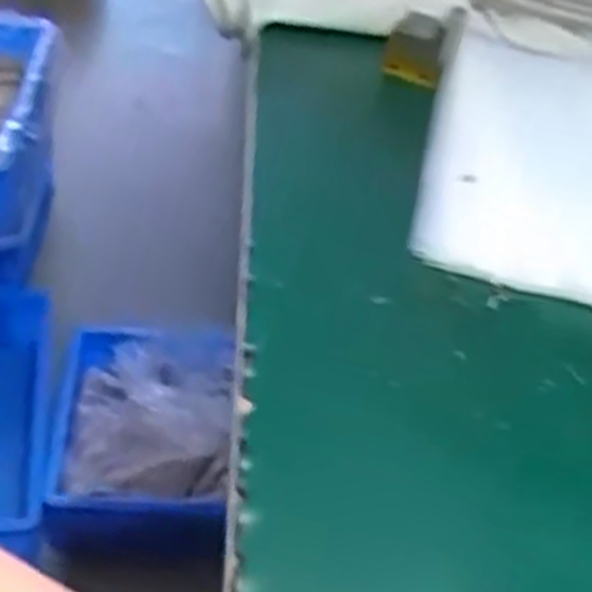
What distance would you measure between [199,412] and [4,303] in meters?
0.31

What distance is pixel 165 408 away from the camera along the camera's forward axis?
1259 millimetres

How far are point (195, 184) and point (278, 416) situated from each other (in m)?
1.50

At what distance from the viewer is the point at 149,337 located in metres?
1.32

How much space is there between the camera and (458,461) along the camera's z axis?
0.49m

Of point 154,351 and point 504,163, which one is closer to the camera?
point 504,163

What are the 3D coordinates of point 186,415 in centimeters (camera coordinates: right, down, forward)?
(-13.6, 14.7, 125.8)

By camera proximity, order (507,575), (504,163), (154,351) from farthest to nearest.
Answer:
(154,351), (504,163), (507,575)

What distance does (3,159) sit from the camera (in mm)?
1274

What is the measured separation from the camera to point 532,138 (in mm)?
723

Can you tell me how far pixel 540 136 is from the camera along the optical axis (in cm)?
72.6

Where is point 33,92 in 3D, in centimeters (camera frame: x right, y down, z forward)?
(-33.6, -26.1, 130.1)

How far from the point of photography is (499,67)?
0.73 m

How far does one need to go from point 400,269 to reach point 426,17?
0.22 m

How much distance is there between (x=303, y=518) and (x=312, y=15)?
41.6cm

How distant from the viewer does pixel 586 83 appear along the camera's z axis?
74.5 centimetres

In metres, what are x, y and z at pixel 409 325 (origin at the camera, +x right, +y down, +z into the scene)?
(0.061, 0.016, 0.548)

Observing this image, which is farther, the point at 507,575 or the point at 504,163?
the point at 504,163

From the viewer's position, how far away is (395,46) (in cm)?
72.4

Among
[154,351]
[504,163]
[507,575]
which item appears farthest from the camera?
[154,351]

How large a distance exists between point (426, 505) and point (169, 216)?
1.61m

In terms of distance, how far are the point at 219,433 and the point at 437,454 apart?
30.89 inches
